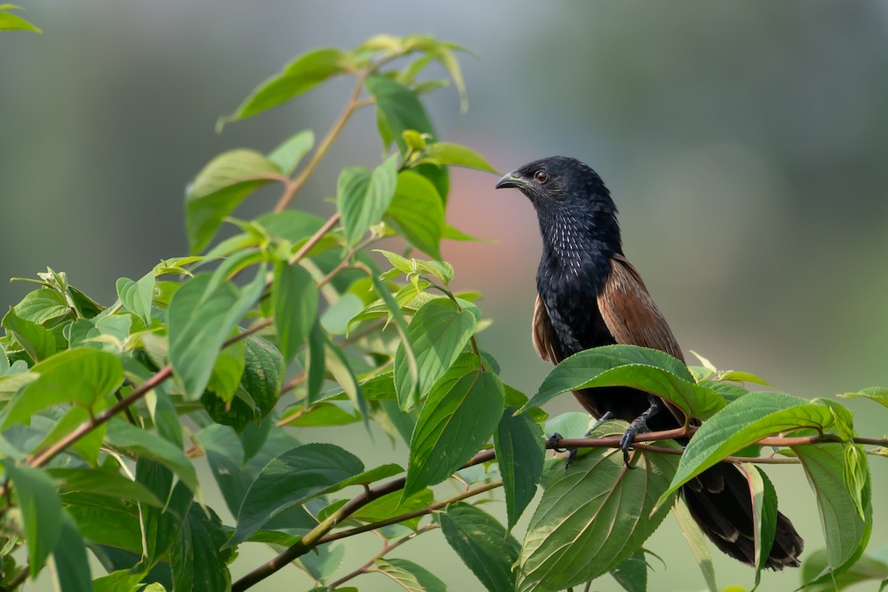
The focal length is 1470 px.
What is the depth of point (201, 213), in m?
0.47
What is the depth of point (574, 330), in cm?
86.9
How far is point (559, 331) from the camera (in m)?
0.88
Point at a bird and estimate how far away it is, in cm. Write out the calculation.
Position in the image: (625, 317)
Endpoints: (523, 166), (751, 564)
Size in the image = √((751 − 523)² + (564 − 166)²) = 459 px
True size ≈ 27.0 cm
Depth = focal length × true size / size in the image = 1470 × 27.0 / 459 = 86.5 cm
